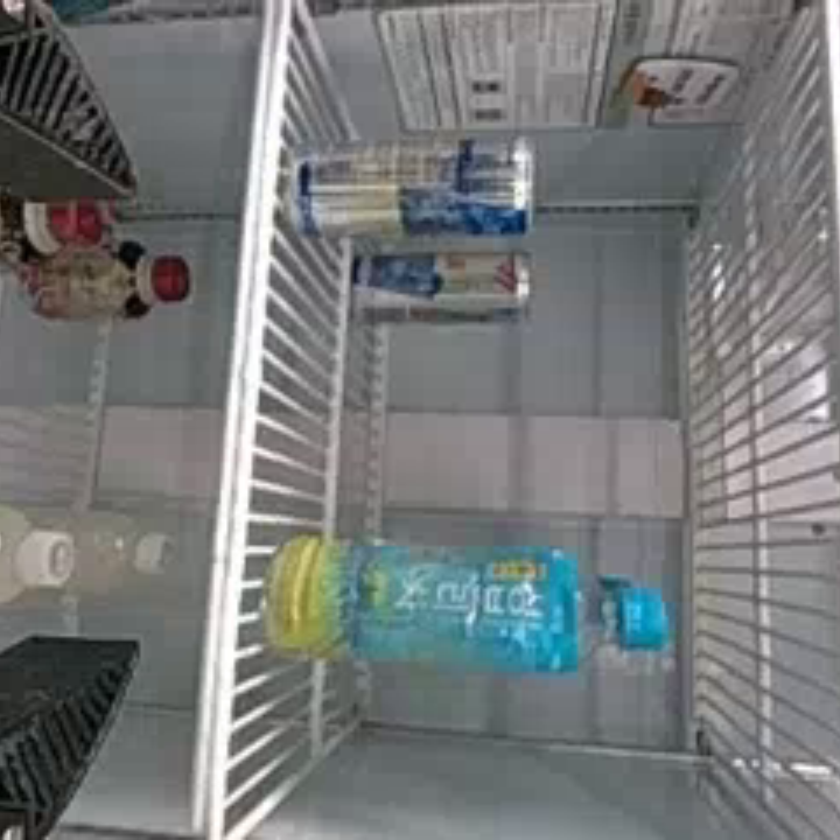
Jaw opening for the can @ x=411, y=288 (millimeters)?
Best guess: 48 millimeters.
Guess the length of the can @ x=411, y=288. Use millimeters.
It's 126 millimeters long.
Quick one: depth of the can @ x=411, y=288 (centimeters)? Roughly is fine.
I'd say 55 centimeters.
